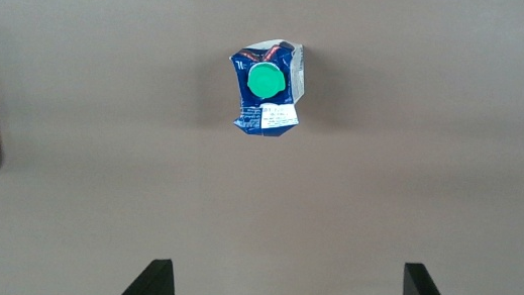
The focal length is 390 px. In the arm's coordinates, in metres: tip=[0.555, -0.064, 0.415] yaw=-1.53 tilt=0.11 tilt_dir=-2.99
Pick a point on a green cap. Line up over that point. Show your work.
Green cap: at (266, 82)
Spot straight below the gripper: (304, 106)
Gap right in the image: about -0.032 m
Gap up in the image: about 0.056 m
Image right, in the arm's axes = (cos(yaw), sin(yaw)) = (cos(-1.53), sin(-1.53)) = (0.041, -0.999)
Image up, in the arm's axes = (-sin(yaw), cos(yaw)) = (0.999, 0.041)
Move = gap right * image right + gap up * image up = -0.032 * (0.041, -0.999) + 0.056 * (0.999, 0.041) = (0.055, 0.034) m
New position = tip + move = (0.555, -0.064) + (0.055, 0.034) = (0.610, -0.030) m
Length of the move = sqrt(0.055^2 + 0.034^2) = 0.065 m
Lined up before moving (within 0.02 m)? 0.065 >= 0.02, so no
